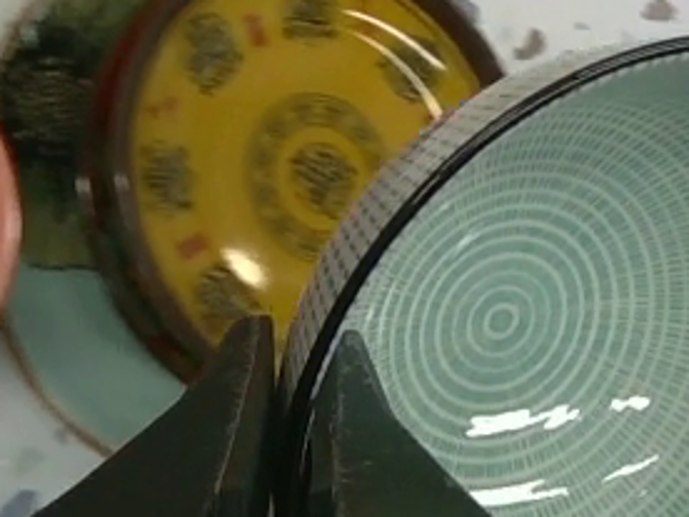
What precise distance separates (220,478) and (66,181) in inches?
9.15

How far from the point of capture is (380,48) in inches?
12.85

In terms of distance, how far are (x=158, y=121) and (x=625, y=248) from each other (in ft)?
0.52

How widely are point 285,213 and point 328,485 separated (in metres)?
0.22

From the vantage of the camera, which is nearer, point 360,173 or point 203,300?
point 203,300

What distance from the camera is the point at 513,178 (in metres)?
0.15

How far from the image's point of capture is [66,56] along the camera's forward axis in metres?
0.30

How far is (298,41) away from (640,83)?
0.611 ft

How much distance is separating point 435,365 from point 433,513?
3.23 inches

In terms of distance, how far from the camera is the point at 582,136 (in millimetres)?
150

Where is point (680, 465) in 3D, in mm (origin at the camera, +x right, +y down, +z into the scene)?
(60, 37, 175)

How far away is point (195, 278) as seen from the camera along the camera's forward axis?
0.28m

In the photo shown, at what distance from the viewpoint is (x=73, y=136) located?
0.31m

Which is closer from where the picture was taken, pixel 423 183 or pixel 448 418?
pixel 423 183

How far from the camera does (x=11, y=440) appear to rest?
11.94 inches

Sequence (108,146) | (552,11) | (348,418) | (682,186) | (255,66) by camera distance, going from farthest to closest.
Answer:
(552,11) → (255,66) → (108,146) → (682,186) → (348,418)

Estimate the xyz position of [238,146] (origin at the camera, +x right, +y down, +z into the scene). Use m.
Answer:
(-0.032, -0.035, 0.298)

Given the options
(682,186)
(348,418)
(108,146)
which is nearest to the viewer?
(348,418)

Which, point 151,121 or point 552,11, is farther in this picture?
point 552,11

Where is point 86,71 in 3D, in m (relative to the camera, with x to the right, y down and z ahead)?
(-0.084, -0.061, 0.312)

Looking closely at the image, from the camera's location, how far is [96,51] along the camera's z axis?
31.3 centimetres

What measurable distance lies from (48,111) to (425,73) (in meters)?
0.12

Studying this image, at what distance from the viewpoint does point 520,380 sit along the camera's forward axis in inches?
6.77
